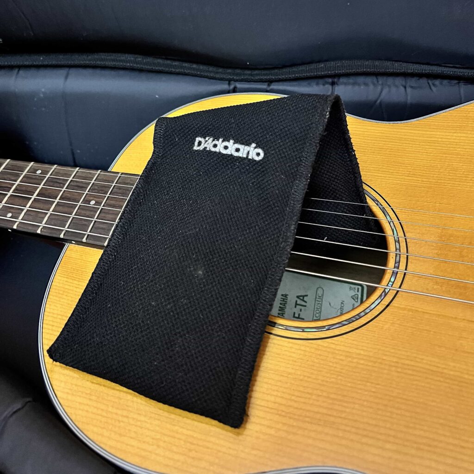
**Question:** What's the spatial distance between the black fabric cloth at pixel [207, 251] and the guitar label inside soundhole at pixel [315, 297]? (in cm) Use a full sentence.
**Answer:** The distance separating the black fabric cloth at pixel [207, 251] and the guitar label inside soundhole at pixel [315, 297] is roughly 9.5 centimeters.

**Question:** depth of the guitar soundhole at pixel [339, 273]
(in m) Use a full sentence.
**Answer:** The camera is separated from the guitar soundhole at pixel [339, 273] by 0.381 meters.

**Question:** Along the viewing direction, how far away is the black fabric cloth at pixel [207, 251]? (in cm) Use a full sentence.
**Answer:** Measured from the camera, the black fabric cloth at pixel [207, 251] is 31.8 centimeters away.

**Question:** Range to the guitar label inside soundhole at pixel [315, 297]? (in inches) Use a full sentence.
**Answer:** The guitar label inside soundhole at pixel [315, 297] is at a depth of 14.9 inches.

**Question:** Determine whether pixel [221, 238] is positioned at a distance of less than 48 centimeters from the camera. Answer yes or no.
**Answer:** Yes

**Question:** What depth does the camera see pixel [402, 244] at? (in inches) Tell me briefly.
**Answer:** Looking through the camera, pixel [402, 244] is about 13.4 inches away.

